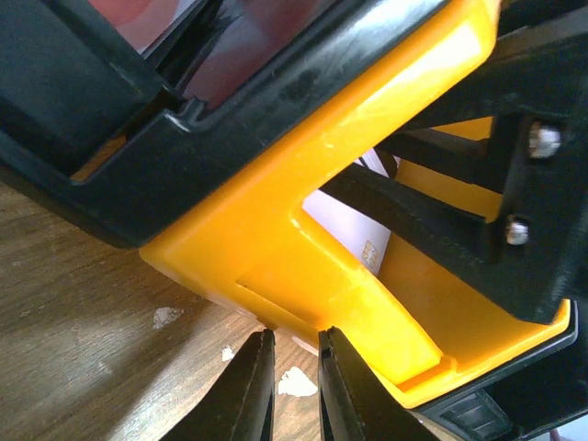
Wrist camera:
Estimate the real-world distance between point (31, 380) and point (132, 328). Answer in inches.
0.9 inches
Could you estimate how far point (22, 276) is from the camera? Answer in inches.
2.9 inches
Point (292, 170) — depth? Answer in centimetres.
6.2 centimetres
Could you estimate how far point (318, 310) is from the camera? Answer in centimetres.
9.0 centimetres
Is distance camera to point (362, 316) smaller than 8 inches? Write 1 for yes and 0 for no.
1
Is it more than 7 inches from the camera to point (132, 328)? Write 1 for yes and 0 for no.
0
